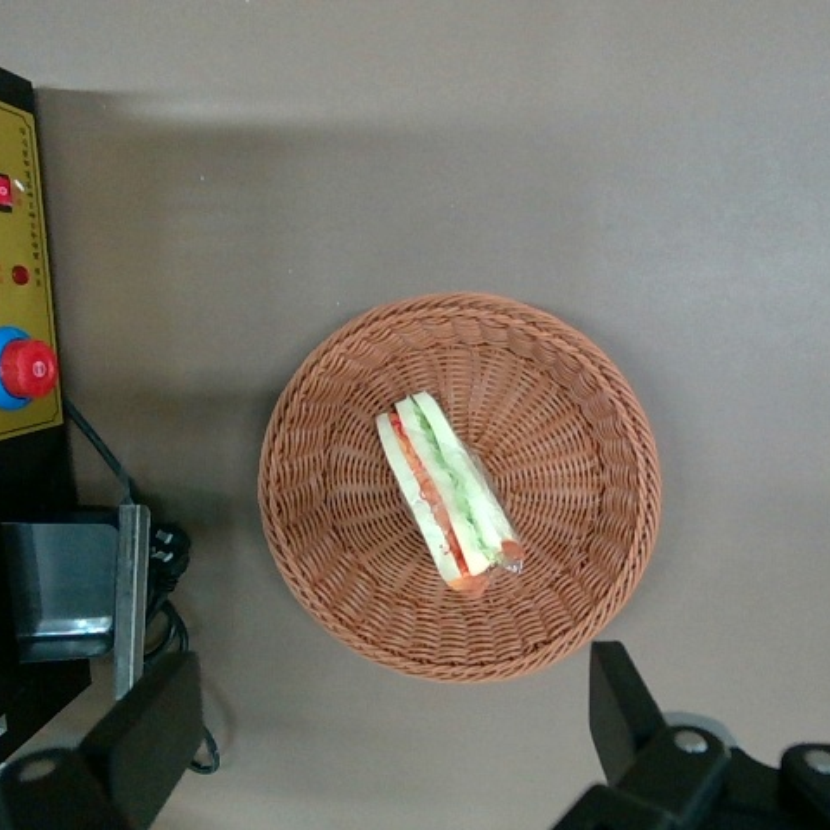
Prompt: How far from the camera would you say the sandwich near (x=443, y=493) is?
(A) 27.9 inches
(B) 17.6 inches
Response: (B) 17.6 inches

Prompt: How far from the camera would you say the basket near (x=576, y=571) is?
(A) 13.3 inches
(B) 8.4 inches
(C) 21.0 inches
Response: (C) 21.0 inches

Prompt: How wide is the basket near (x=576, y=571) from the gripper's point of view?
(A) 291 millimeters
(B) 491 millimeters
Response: (A) 291 millimeters

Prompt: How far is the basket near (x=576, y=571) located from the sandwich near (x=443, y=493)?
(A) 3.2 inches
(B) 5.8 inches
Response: (B) 5.8 inches

